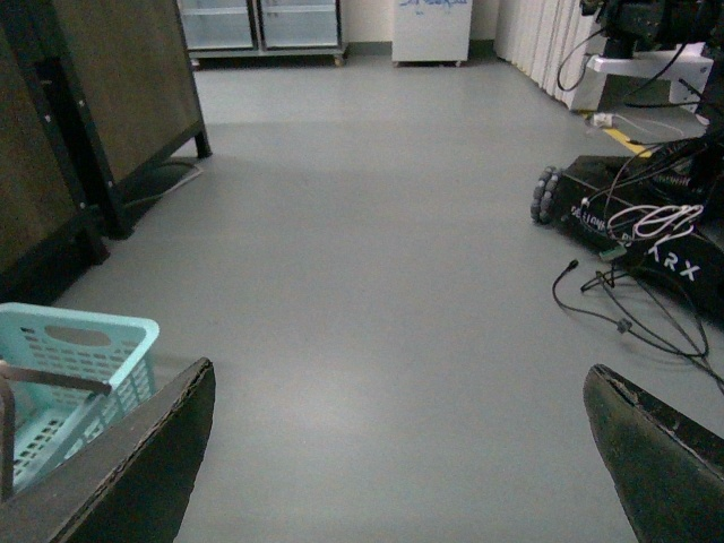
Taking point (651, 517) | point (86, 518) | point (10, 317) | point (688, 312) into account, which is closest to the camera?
point (86, 518)

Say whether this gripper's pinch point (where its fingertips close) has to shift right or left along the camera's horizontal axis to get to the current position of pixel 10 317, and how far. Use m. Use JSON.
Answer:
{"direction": "left", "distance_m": 0.548}

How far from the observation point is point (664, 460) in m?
0.077

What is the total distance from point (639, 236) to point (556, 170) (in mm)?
304

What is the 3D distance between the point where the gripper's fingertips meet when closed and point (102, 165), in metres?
1.263

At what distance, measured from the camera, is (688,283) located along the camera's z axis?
0.881 m

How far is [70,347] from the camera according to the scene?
0.717 m

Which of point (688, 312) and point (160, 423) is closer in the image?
point (160, 423)

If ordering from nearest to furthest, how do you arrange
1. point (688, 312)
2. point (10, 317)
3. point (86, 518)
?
point (86, 518) < point (10, 317) < point (688, 312)

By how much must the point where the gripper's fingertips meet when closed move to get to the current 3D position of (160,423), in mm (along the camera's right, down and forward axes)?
(-42, 2, -25)

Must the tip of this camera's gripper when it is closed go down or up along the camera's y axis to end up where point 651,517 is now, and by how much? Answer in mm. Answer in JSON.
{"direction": "down", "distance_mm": 21}

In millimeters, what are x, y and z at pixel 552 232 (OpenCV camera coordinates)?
(519, -122, 1225)

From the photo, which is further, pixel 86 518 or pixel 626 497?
pixel 626 497

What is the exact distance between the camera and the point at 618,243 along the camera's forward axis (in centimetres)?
100.6

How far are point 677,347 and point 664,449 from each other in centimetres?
92.4

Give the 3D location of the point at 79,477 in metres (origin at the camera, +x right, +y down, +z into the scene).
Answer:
(-0.041, 0.029, 0.064)

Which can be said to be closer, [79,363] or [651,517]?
[651,517]

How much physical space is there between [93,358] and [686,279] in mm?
1101

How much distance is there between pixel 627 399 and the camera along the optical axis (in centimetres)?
8.6

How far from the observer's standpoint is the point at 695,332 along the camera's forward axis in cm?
85.3

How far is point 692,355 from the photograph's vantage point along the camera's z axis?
2.640ft

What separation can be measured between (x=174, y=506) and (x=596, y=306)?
1.004 metres

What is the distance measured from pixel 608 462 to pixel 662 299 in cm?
103.4

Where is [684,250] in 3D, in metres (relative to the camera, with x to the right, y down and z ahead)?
(0.636, -0.052, 0.880)

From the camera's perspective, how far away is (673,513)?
75 millimetres

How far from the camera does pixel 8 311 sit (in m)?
0.681

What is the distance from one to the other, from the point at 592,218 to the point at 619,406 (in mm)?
1100
